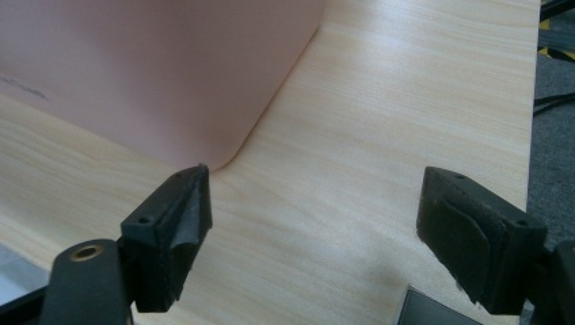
* **distance from camera to the pale wooden table at (379, 102) (millimetres):** 161
* **point (115, 87) range from camera (millimetres):** 104
* **deeper object, point (434, 100) vs point (379, 41):** point (379, 41)
* **line length the pale wooden table at (379, 102) to point (379, 41) (millimetres):** 50
